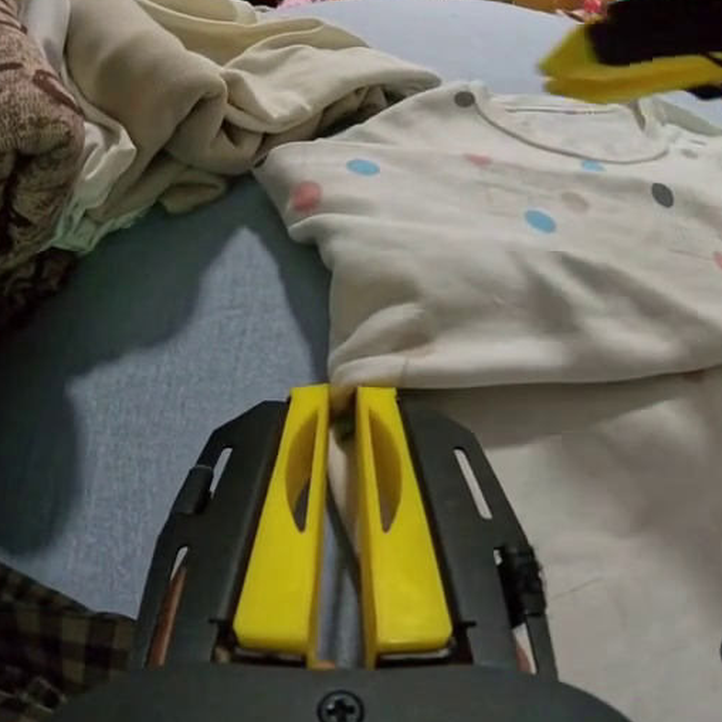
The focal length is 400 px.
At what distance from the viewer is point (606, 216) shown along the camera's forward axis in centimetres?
24.5

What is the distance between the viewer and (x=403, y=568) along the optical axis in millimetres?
70

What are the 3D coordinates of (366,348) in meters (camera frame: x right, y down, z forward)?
(0.003, -0.006, 0.190)

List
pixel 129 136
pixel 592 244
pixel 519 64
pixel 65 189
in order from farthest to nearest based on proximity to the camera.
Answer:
pixel 519 64 > pixel 592 244 > pixel 129 136 > pixel 65 189

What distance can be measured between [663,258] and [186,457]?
1.026 feet

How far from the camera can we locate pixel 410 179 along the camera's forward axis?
0.253 m

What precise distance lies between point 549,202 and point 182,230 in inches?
10.37

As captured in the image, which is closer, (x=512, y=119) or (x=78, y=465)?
(x=78, y=465)

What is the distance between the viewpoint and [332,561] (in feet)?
0.511

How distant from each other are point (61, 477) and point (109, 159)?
0.595ft

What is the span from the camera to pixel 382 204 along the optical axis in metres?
0.235

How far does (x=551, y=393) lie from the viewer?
7.40 inches

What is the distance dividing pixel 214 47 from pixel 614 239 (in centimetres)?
37.1

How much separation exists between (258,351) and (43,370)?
163 mm

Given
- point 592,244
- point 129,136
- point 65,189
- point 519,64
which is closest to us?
point 65,189

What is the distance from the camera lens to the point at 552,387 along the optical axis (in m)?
0.190

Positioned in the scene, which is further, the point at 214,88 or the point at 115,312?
the point at 115,312

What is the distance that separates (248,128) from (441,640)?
30.3cm

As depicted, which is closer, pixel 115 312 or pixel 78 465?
pixel 78 465

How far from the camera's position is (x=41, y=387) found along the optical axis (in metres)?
0.216

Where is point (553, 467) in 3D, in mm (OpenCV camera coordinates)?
(88, 46, 165)

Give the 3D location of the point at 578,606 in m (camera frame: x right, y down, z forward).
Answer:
(0.093, 0.099, 0.134)

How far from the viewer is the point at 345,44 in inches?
13.95
